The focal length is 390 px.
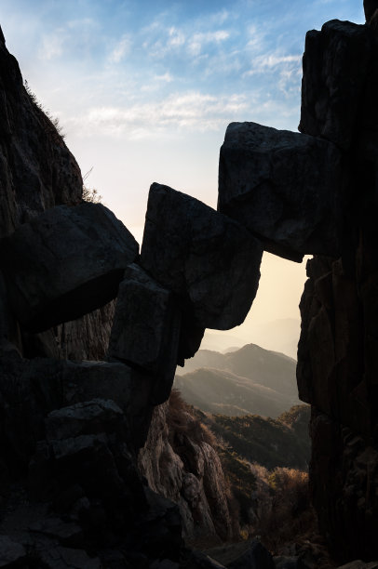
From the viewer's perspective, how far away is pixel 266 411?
76.2 m

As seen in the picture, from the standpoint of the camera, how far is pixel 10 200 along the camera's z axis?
7.51 m

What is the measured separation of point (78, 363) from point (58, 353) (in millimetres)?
2949

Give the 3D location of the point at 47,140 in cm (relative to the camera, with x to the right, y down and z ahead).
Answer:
(-364, -369, 1006)

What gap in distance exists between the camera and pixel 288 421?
47438 mm

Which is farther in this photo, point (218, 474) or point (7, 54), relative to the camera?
point (218, 474)

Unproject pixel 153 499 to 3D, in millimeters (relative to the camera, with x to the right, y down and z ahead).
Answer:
(-525, 3158, 5750)

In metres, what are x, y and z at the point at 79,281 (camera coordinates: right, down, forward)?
(-1.94, -0.06, 6.96)

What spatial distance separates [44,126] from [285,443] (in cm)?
4116

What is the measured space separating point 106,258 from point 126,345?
1.62 metres

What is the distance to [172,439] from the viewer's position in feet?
68.5

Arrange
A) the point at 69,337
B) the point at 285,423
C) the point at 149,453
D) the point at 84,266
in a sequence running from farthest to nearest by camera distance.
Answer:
1. the point at 285,423
2. the point at 149,453
3. the point at 69,337
4. the point at 84,266

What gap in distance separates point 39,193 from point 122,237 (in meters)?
2.64

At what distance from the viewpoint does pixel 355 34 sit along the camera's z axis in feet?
25.2

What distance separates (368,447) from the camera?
9.83 meters

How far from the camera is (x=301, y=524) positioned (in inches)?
520

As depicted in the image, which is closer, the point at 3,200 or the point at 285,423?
the point at 3,200

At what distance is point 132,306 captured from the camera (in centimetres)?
695

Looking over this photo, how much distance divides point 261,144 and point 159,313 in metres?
3.66

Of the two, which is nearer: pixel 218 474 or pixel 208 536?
pixel 208 536

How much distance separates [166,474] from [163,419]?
121 inches

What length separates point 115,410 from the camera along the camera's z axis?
5.54m

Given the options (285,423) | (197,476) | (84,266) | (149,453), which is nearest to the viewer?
(84,266)
